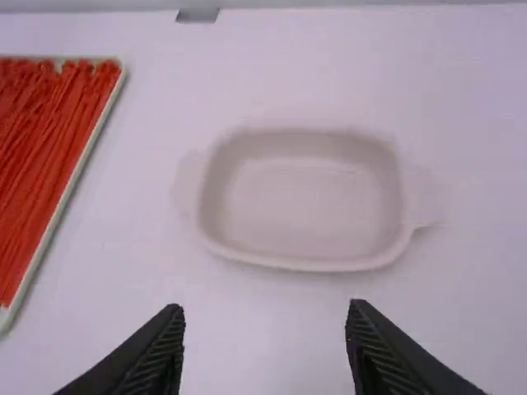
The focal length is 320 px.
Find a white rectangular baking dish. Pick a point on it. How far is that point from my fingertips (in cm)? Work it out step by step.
Where the fingertips would meet: at (266, 319), depth ≈ 9.5 cm
White rectangular baking dish: at (300, 261), depth ≈ 26.9 cm
Forward = object depth - fingertip depth = 26.9 - 9.5 = 17.4 cm
Right of the fingertips ≈ 2.9 cm
Down from the fingertips ≈ 1.5 cm
Distance = √(forward² + right² + down²) = √(17.4² + 2.9² + 1.5²) = 17.7 cm
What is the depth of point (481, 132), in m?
0.342
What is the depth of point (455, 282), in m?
0.279
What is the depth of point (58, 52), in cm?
48.9
